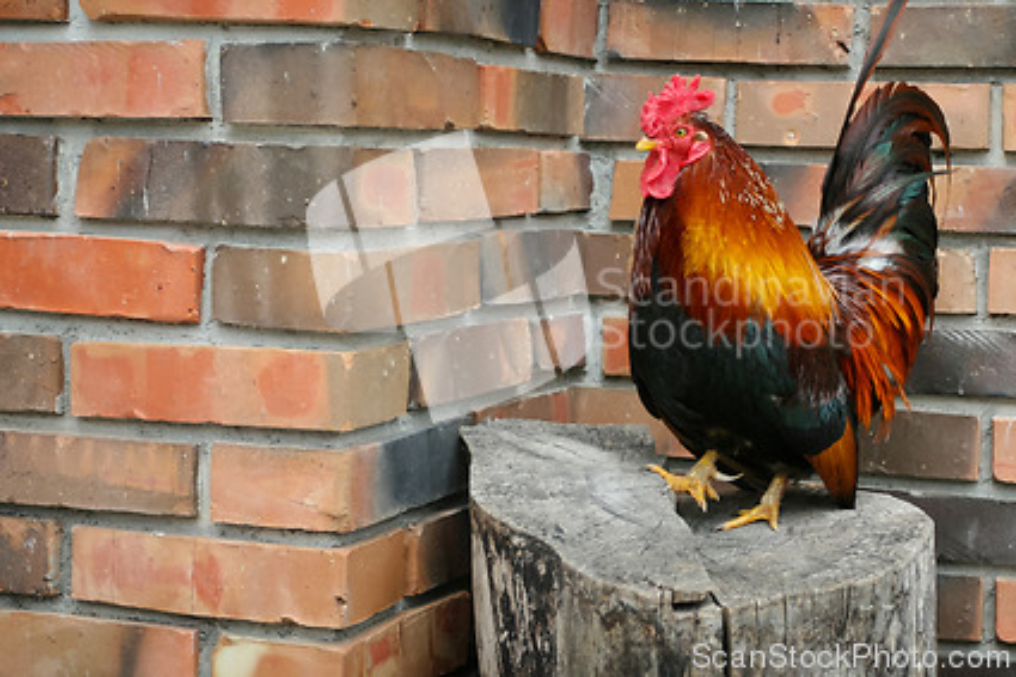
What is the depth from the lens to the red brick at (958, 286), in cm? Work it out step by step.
Opposite edges: (959, 249), (955, 314)
Physical span across the view ≈ 5.4 cm
Apparent span = √((959 − 955)² + (314 − 249)²) = 65 px
Focal length ≈ 2890 px
Depth = focal length × physical span / apparent span = 2890 × 5.4 / 65 = 240.1 cm
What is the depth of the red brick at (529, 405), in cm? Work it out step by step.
Opposite edges: (472, 414), (573, 414)
Physical span across the view ≈ 8.5 cm
Apparent span = 573 − 472 = 101 px
Depth = focal length × physical span / apparent span = 2890 × 8.5 / 101 = 243.2 cm
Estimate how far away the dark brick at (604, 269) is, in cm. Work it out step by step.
Opposite edges: (604, 233), (604, 298)
Physical span across the view ≈ 5.6 cm
Apparent span = 298 − 233 = 65 px
Depth = focal length × physical span / apparent span = 2890 × 5.6 / 65 = 249.0 cm
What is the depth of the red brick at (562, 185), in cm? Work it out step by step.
Opposite edges: (565, 151), (565, 212)
Physical span across the view ≈ 5.2 cm
Apparent span = 212 − 151 = 61 px
Depth = focal length × physical span / apparent span = 2890 × 5.2 / 61 = 246.4 cm
